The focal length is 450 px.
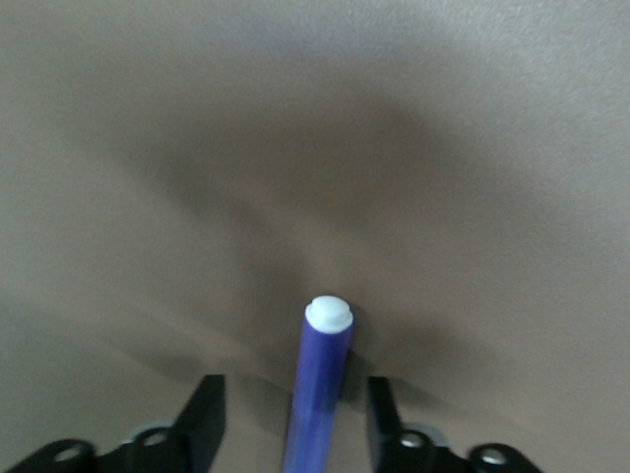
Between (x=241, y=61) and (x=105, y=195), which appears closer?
(x=241, y=61)

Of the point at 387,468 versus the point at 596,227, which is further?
the point at 596,227

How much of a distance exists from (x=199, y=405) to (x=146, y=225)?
0.058 metres

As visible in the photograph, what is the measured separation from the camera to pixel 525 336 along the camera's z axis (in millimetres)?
138

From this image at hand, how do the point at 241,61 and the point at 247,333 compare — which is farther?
the point at 247,333

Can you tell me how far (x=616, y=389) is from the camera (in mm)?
142

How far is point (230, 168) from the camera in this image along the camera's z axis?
12.8 cm

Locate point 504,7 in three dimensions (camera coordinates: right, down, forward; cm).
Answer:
(4.5, -5.4, 10.3)

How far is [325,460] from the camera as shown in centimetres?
17.1

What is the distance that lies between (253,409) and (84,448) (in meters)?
0.066

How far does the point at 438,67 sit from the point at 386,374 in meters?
0.098

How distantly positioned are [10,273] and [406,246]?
134 millimetres

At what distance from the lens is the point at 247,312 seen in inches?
5.81

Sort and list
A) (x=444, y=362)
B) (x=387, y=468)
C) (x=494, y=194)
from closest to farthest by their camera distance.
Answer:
(x=387, y=468) → (x=494, y=194) → (x=444, y=362)

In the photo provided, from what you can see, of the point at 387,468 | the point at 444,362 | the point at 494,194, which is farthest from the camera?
the point at 444,362

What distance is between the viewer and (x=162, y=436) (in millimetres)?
116

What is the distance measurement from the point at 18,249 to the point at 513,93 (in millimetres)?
159

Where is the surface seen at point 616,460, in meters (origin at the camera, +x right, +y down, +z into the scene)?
(0.106, 0.079, 0.154)

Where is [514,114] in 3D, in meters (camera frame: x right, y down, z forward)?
(0.051, -0.031, 0.112)

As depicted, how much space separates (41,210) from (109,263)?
0.026 m

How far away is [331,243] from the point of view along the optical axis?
0.438ft

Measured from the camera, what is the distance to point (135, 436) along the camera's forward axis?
117mm

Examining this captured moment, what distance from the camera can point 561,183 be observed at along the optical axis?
0.386ft
